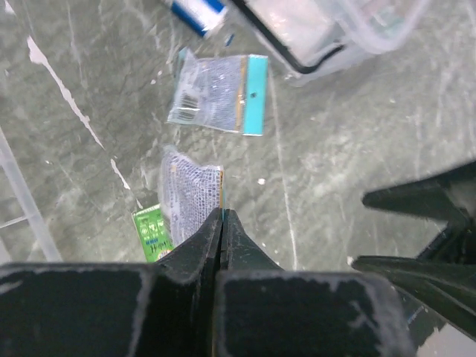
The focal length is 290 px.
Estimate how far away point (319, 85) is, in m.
0.339
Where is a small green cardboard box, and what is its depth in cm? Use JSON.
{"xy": [158, 245], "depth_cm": 25.1}
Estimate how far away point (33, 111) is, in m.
0.232
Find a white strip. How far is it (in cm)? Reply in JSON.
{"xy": [37, 57], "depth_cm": 23.2}
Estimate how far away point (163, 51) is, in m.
0.270
